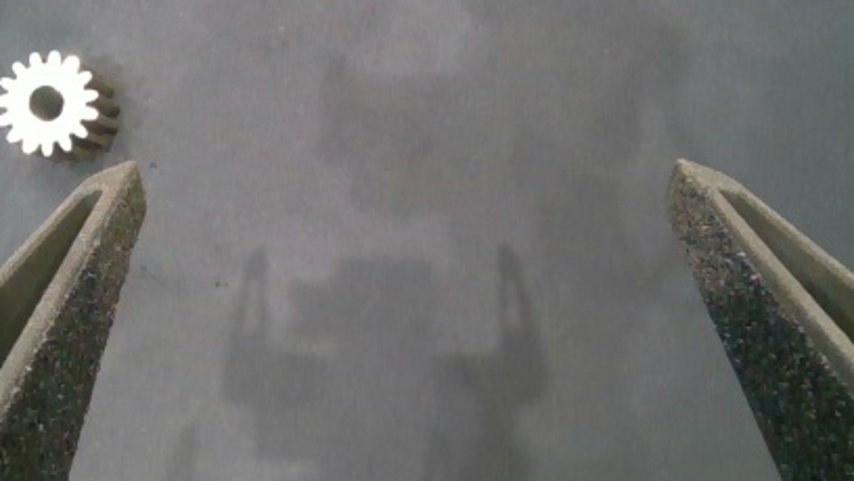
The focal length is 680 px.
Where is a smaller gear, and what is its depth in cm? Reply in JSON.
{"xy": [55, 101], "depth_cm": 28.1}
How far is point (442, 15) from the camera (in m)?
0.294
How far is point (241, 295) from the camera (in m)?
0.291
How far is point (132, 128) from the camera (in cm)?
29.6
